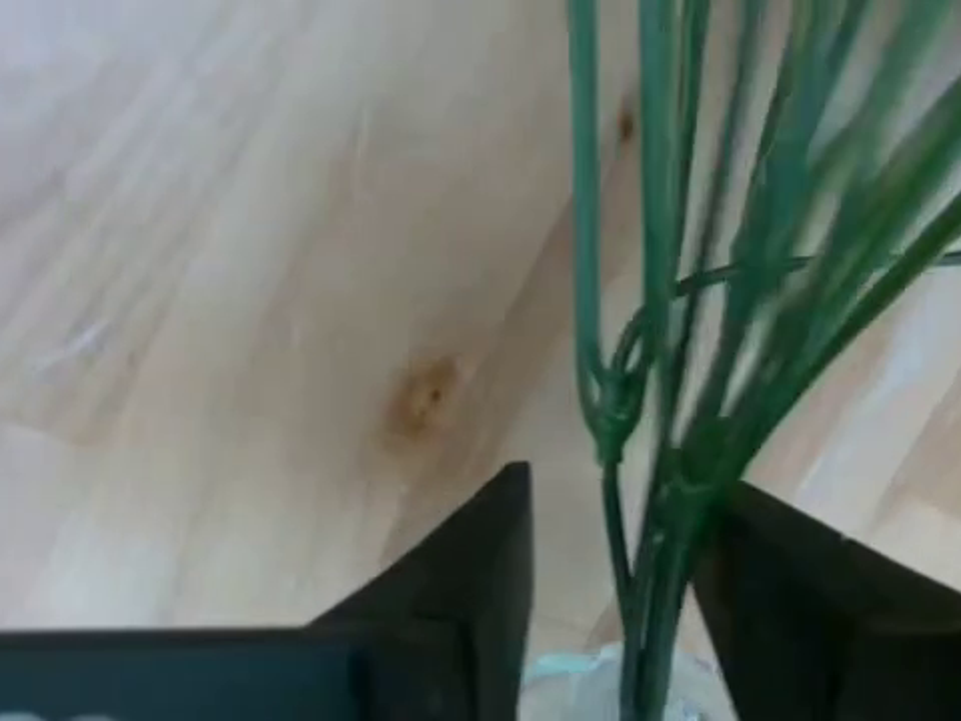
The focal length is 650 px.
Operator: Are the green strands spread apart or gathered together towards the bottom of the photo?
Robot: The green strands are gathered together towards the bottom of the photo.
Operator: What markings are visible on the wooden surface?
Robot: The wooden surface shows streaks of grain and dark brown knots.
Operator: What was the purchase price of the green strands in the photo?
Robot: The purchase price cannot be determined from the photo.
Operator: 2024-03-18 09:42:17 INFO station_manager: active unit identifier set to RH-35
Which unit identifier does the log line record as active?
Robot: The log line records the active unit identifier as RH-35.
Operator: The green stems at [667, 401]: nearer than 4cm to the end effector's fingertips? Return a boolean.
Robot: True
